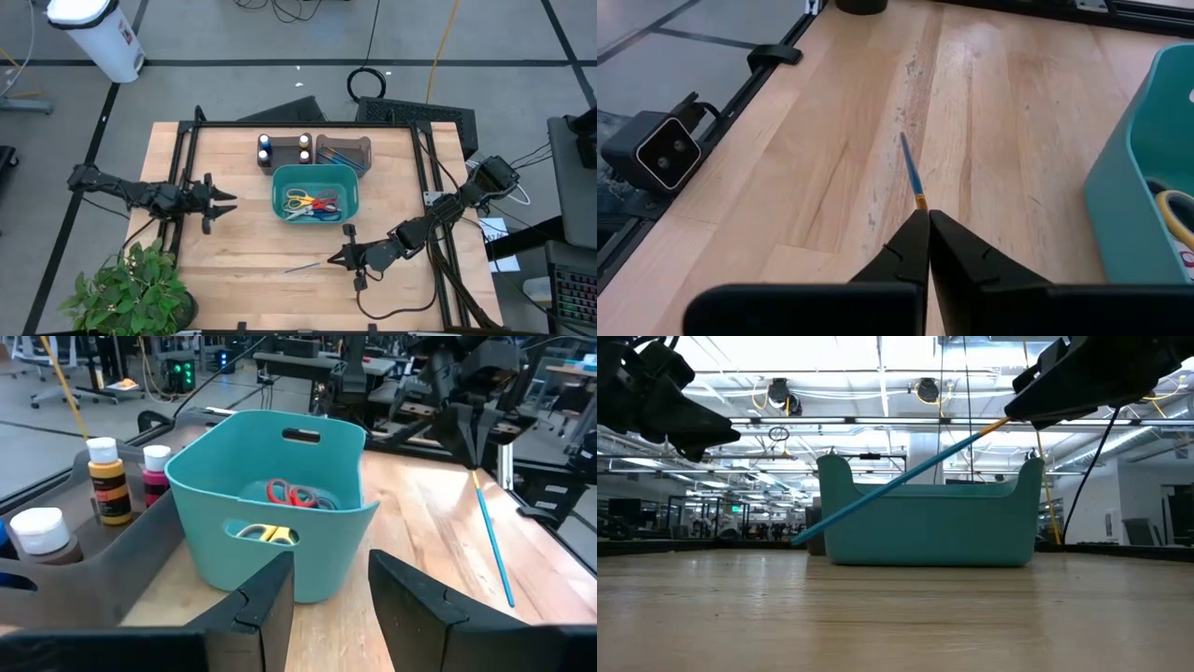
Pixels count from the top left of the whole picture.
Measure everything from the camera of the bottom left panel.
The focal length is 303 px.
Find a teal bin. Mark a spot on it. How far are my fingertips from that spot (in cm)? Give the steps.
Where the fingertips would meet: at (329, 560), depth: about 11.0 cm
Teal bin: at (214, 538), depth: about 24.7 cm
Ahead = object depth - fingertip depth = 24.7 - 11.0 = 13.7 cm
Right of the fingertips: about -8.0 cm
Down from the fingertips: about 0.6 cm
Total distance = sqrt(ahead^2 + right^2 + down^2) = sqrt(13.7^2 + (-8.0)^2 + 0.6^2) = 15.9 cm
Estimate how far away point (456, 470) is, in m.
0.666
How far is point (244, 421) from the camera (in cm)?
44.1
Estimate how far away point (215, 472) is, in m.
0.382
